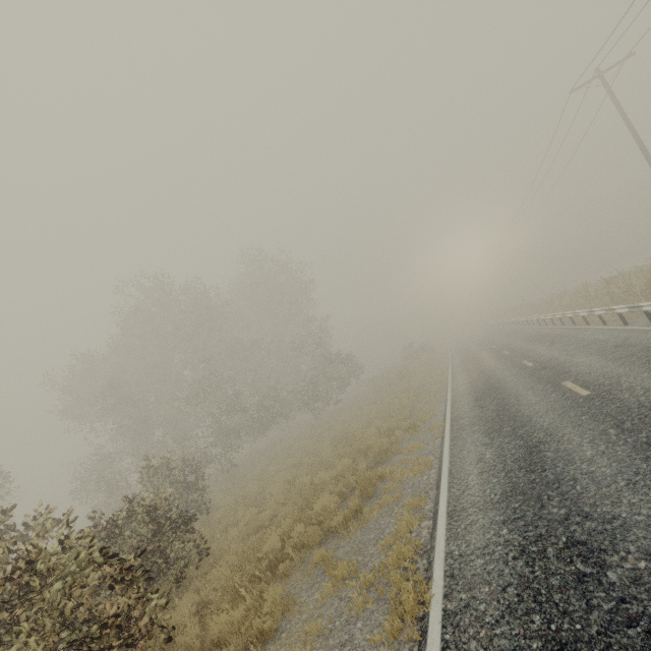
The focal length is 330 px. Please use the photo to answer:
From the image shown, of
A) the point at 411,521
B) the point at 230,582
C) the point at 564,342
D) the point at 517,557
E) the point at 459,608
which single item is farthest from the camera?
the point at 564,342

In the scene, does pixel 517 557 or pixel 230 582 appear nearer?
pixel 517 557

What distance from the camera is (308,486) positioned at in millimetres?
11227

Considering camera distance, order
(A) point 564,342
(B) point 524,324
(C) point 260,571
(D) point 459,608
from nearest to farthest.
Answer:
(D) point 459,608 < (C) point 260,571 < (A) point 564,342 < (B) point 524,324

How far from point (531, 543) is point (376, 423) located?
12.2m

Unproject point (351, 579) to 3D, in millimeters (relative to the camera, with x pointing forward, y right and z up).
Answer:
(5605, 447, -4371)

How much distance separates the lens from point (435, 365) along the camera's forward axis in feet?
112

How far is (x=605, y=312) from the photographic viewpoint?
46.0 ft

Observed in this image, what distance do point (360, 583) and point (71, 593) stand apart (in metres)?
4.64

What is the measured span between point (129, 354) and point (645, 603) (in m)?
29.3

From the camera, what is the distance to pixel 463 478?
6.82 meters

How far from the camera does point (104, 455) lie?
23859 mm

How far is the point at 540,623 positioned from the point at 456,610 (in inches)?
37.8

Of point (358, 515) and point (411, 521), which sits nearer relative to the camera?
point (411, 521)

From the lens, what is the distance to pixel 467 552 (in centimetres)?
461

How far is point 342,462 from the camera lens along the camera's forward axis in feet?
38.1

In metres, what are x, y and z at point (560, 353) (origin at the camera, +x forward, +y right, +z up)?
(13.01, 9.41, -1.12)

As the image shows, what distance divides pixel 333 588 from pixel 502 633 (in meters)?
3.23

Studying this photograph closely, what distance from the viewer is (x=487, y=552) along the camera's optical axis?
4.40 m

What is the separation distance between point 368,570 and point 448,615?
2150 mm

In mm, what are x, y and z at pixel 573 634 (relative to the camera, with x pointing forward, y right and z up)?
(2902, 2209, -2753)

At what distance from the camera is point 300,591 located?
597 centimetres

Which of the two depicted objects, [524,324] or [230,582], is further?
[524,324]
